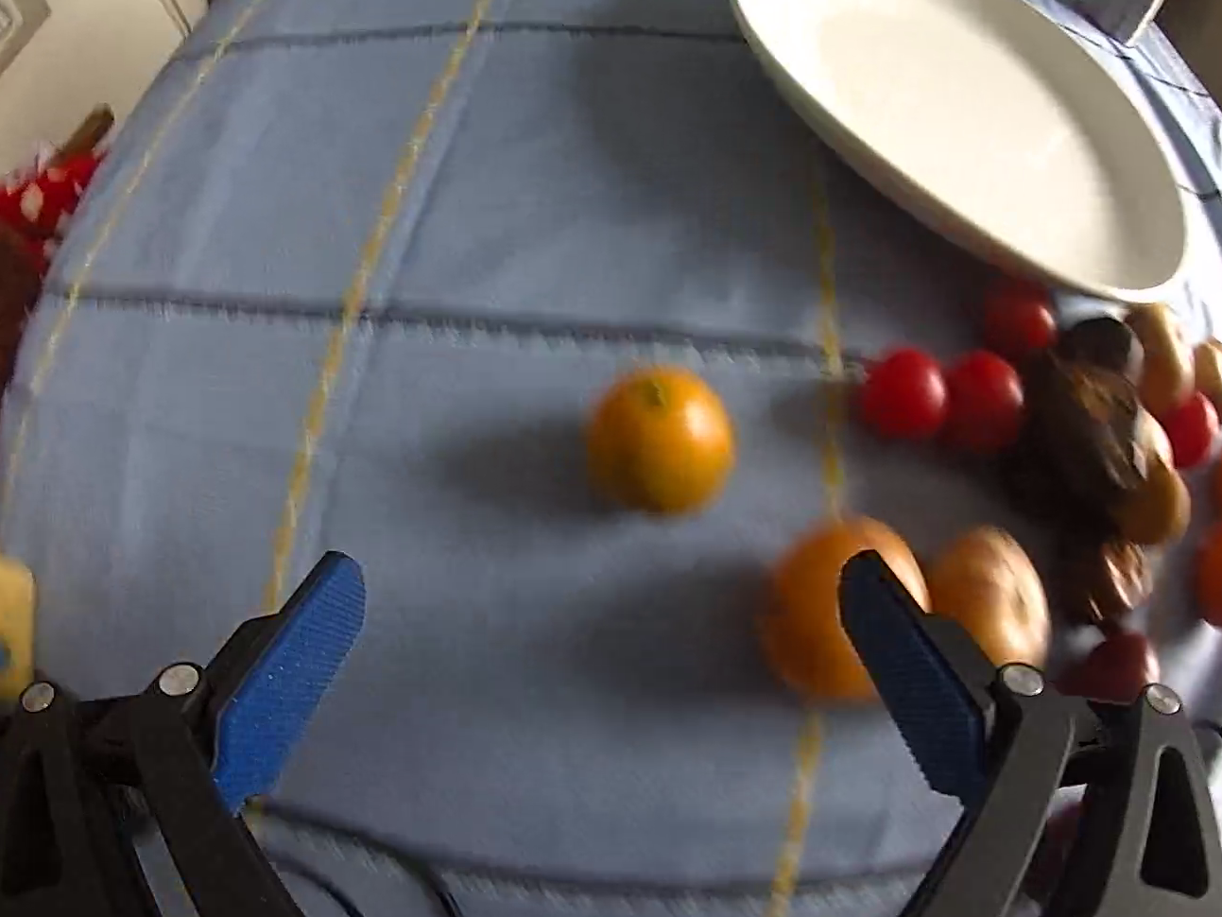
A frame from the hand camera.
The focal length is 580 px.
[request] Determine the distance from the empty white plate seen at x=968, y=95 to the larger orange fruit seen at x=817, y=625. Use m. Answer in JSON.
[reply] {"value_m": 0.259}
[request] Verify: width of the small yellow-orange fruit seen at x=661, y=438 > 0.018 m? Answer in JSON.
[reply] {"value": true}
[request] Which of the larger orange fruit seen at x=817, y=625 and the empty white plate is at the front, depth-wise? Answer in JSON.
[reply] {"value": "larger orange fruit"}
